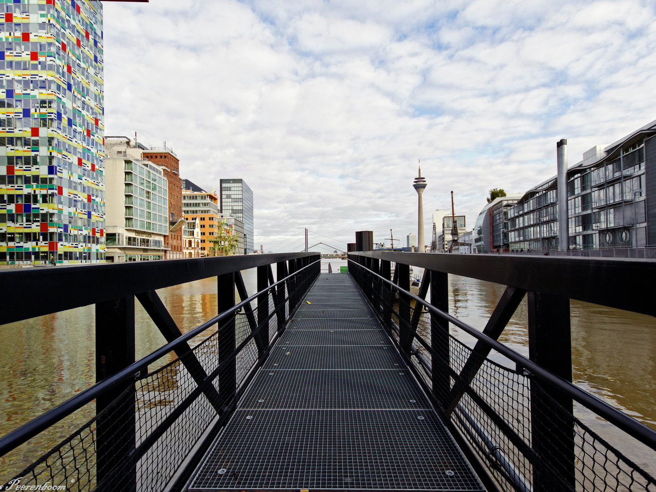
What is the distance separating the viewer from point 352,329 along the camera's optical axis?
5.52 m

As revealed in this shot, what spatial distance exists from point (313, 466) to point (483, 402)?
1017 mm

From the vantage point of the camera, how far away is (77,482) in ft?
4.02

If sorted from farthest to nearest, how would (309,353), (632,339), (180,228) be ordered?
(180,228) > (632,339) > (309,353)

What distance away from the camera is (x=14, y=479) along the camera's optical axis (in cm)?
101

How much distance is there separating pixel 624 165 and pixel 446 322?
40993 millimetres

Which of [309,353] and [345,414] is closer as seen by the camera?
[345,414]

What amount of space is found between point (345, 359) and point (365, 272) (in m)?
5.18

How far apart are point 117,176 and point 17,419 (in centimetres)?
5906

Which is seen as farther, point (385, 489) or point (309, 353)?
point (309, 353)

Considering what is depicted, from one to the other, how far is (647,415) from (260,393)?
8299 millimetres

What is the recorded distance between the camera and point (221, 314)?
2522 millimetres

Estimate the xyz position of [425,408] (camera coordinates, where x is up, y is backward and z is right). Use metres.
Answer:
(-1.21, -2.78, 0.73)

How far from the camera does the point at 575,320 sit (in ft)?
59.7

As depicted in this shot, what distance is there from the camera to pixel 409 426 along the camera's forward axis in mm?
2548

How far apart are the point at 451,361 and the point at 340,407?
1.22 meters

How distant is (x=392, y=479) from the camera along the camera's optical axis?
6.59 feet

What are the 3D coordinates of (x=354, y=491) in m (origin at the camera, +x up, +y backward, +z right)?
(-1.26, -1.91, 0.13)

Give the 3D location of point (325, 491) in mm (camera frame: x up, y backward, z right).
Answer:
(-1279, -1939, -10)

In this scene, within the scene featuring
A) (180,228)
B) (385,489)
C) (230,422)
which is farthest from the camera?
(180,228)

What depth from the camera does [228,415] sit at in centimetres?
260

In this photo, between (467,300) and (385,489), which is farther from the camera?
(467,300)

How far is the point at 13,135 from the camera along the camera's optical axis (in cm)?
3941
